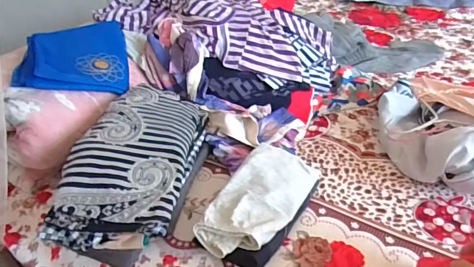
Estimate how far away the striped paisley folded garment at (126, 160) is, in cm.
58.1
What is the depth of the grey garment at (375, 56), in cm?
95.3
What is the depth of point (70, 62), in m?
0.695
